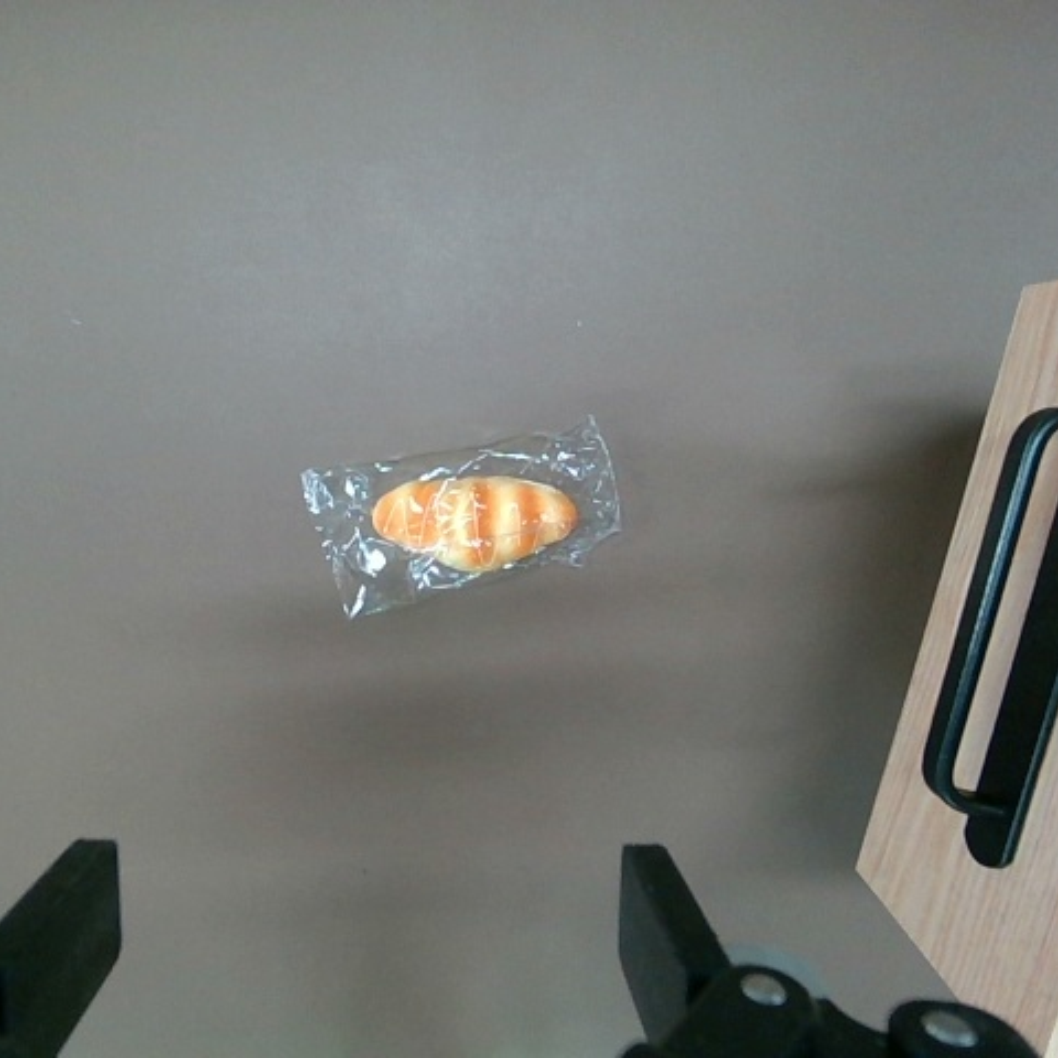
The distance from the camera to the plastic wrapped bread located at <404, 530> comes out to 568 millimetres.
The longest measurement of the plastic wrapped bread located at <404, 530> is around 200 millimetres.
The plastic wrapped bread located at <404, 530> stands 21 millimetres high.
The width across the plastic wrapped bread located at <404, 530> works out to 86 millimetres.
